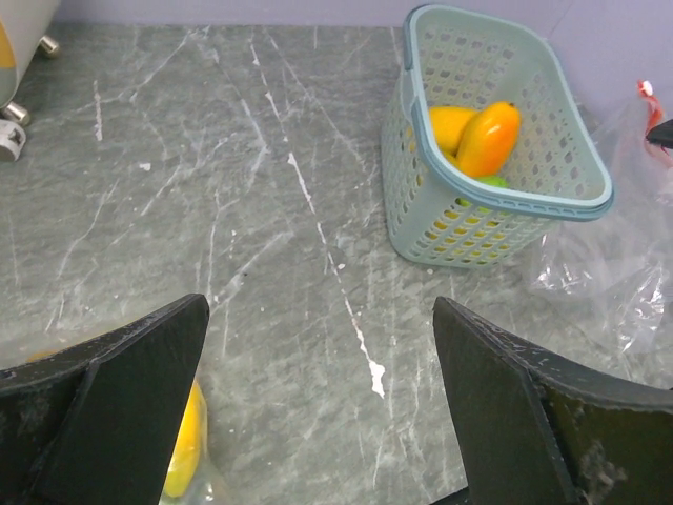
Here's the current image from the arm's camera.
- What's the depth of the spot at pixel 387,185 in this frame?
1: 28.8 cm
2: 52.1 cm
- 2
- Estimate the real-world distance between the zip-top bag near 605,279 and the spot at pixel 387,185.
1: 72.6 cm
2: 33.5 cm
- 2
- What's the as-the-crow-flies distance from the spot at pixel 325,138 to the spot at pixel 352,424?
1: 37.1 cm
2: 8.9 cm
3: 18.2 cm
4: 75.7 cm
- 1
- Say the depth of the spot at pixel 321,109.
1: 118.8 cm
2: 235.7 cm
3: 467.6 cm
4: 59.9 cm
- 4
